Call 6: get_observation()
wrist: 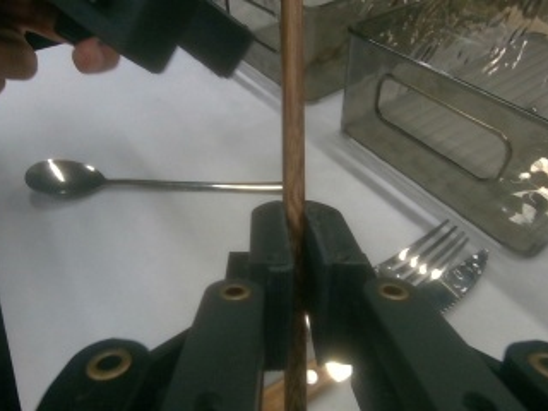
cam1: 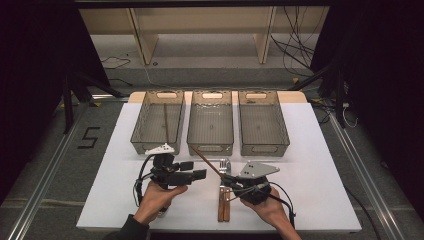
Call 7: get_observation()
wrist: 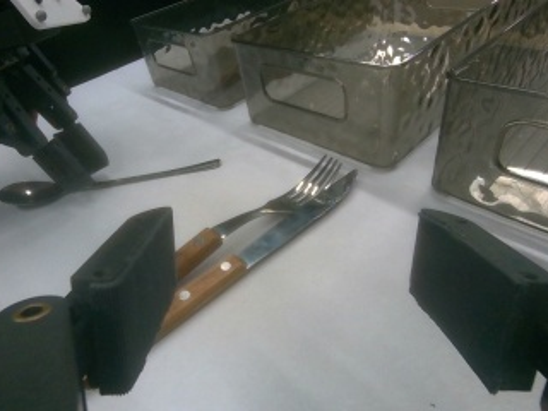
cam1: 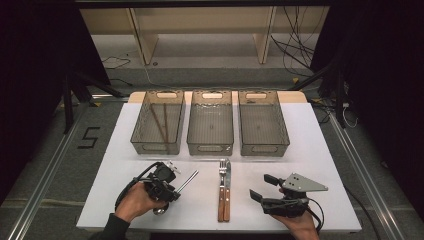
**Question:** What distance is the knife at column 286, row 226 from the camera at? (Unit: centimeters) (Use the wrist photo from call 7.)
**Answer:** 23.1 cm, roughly.

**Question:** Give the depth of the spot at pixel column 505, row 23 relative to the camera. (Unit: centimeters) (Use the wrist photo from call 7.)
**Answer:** The camera is 30.4 cm from the spot at pixel column 505, row 23.

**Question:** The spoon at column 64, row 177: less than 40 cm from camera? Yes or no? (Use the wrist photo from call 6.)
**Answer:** yes

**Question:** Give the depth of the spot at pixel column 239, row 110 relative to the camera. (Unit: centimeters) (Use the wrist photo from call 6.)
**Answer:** Close to 30.6 cm.

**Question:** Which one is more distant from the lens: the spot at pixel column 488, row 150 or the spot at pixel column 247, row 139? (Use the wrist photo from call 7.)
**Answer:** The spot at pixel column 247, row 139, by depth.

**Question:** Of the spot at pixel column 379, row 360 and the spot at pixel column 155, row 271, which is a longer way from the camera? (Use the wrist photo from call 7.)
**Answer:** I think the spot at pixel column 379, row 360.

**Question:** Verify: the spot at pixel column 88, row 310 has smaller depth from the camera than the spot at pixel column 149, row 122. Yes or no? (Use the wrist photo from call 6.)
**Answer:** yes

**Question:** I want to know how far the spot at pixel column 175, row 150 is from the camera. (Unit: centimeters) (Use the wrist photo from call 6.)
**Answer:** I'd estimate 27.5 cm.

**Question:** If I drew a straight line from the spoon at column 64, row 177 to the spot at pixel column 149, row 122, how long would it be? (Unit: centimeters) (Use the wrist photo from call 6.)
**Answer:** Roughly 8.2 cm.

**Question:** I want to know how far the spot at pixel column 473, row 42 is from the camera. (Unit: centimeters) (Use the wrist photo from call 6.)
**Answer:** 33.0 cm, roughly.

